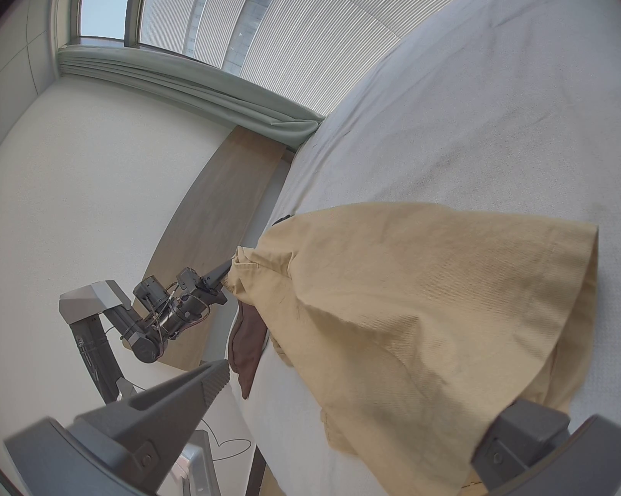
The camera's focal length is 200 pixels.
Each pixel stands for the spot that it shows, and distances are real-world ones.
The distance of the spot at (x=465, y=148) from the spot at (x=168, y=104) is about 1805 mm.
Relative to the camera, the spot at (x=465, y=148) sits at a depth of 165 mm.
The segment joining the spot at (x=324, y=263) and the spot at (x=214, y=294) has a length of 294 mm.
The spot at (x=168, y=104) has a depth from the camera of 1102 mm.
